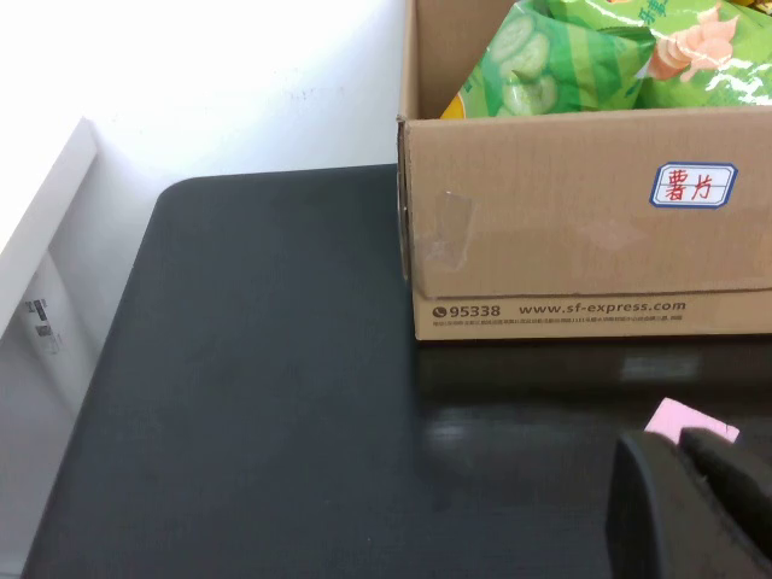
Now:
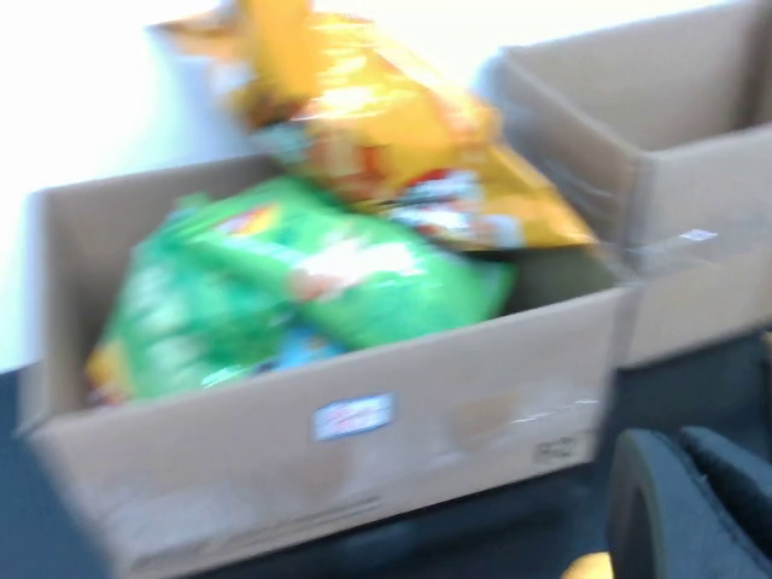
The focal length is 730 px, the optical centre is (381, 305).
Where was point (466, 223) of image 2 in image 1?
out of view
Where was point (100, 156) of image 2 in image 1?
out of view
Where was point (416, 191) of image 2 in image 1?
out of view
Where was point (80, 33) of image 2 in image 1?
out of view
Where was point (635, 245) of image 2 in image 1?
out of view
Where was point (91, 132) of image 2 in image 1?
out of view
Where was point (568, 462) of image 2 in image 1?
out of view
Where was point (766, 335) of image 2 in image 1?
out of view
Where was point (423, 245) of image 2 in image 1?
out of view
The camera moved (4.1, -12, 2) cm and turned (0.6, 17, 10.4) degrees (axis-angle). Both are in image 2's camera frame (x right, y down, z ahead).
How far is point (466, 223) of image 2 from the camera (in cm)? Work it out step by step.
Same point in image 1: out of view, so can't triangulate
Depth by eye ~ 36.5 cm
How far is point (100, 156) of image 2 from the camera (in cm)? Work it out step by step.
Same point in image 1: out of view, so can't triangulate
Depth by eye ~ 45.3 cm
